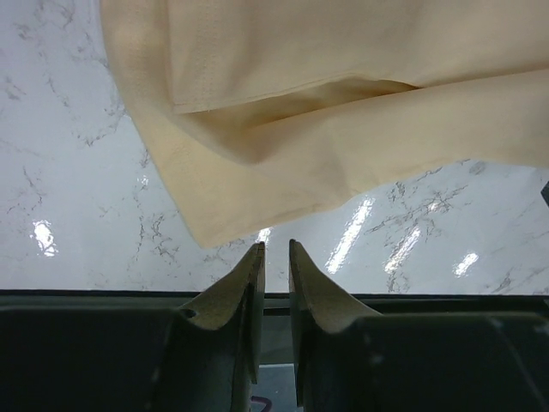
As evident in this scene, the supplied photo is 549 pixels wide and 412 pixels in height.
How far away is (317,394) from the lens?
66 mm

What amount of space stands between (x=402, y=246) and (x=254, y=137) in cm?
18.6

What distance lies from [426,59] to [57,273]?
0.300 m

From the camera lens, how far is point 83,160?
0.198 meters

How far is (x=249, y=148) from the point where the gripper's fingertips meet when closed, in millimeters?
65

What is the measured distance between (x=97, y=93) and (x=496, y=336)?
0.641 feet

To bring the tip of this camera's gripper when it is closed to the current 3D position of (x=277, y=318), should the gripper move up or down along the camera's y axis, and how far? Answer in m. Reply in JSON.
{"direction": "down", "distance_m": 0.099}

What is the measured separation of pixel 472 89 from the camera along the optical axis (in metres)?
0.198

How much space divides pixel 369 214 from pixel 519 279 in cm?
24.6

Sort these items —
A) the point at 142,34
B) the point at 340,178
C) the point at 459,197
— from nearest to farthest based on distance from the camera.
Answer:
the point at 142,34 < the point at 340,178 < the point at 459,197

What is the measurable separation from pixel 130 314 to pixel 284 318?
1.128 ft

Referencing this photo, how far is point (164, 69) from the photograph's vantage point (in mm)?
168

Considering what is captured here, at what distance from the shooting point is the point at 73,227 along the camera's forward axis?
9.14 inches

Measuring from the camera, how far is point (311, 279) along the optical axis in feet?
0.330

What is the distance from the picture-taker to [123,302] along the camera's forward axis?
28.7 centimetres

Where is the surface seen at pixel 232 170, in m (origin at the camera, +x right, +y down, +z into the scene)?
(-0.030, -0.024, 0.216)

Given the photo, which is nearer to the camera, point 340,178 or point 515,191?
point 340,178

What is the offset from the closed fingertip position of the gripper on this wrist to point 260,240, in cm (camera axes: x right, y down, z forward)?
(-1.4, 0.8, 12.0)

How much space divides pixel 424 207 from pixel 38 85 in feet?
0.873

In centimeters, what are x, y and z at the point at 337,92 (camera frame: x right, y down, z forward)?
(3.3, -6.5, 18.9)

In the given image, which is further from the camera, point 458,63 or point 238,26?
point 458,63

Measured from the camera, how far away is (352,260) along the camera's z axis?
30.7 centimetres

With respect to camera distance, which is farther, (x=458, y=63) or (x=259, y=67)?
(x=458, y=63)

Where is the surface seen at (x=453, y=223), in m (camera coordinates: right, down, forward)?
(0.151, 0.014, 0.290)

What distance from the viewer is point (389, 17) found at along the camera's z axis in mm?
163

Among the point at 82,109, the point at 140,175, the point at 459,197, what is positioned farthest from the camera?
the point at 459,197

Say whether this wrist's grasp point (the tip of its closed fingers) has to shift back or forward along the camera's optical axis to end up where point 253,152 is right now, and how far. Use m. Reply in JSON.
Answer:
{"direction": "forward", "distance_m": 0.037}
